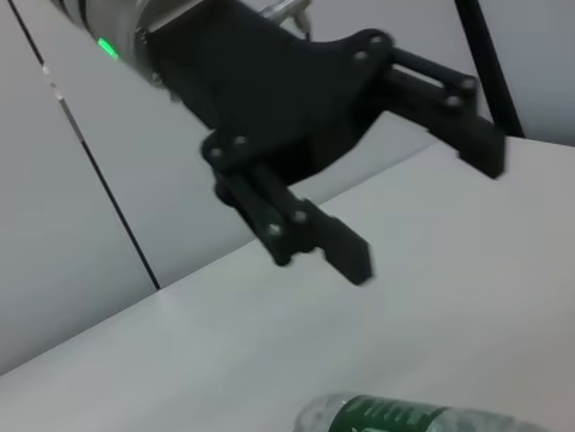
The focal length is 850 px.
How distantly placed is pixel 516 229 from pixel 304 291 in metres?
0.173

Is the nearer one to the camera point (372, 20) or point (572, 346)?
point (572, 346)

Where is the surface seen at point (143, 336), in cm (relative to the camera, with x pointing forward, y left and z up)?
(75.3, 12.8, -10.8)

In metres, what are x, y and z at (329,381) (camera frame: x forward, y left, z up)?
(0.566, -0.028, -0.110)

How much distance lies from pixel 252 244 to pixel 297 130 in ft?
1.707

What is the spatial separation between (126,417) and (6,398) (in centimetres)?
17.7

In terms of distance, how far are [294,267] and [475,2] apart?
1.115 ft

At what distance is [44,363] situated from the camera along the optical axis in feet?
2.570

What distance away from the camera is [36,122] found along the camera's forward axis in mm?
773

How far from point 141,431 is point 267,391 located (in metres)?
0.097

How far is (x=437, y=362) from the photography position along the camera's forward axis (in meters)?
0.538

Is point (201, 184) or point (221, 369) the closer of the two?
point (221, 369)

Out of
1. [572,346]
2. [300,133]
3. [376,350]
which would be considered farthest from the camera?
[376,350]

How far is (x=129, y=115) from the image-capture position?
803mm

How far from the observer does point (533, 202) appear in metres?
0.694

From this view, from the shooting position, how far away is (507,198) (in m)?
0.720

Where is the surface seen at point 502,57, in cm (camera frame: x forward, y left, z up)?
(88.8, -21.6, 16.0)

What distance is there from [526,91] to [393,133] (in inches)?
5.31

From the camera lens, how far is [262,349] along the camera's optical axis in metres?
0.644

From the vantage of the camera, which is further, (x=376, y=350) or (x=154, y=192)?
(x=154, y=192)

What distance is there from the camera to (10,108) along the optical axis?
0.762 meters

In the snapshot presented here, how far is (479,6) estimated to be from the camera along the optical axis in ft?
2.885

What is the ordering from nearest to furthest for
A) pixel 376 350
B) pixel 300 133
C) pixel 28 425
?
pixel 300 133 → pixel 376 350 → pixel 28 425
